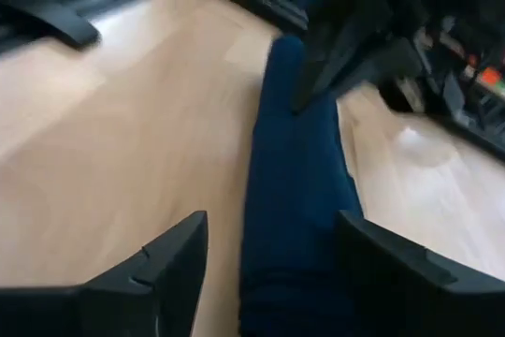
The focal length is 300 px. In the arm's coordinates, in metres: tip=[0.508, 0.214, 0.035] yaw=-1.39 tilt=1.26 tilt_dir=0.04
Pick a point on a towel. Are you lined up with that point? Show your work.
Towel: pixel (297, 207)
Spot straight below the gripper: (231, 273)
Error right in the image ≈ 0.016 m
Error up in the image ≈ 0.016 m
Image right, in the arm's axes = (cos(yaw), sin(yaw)) = (cos(-1.39), sin(-1.39)) = (0.180, -0.984)
Image up, in the arm's axes = (-sin(yaw), cos(yaw)) = (0.984, 0.180)
Move = error right × image right + error up × image up = 0.016 × (0.180, -0.984) + 0.016 × (0.984, 0.180) = (0.019, -0.013) m
Goal = tip + move = (0.508, 0.214) + (0.019, -0.013) = (0.527, 0.201) m
Distance to move = √(0.019² + (-0.013)²) = 0.023 m
Lined up (within 0.02 m)? 0.023 ≥ 0.02, so no
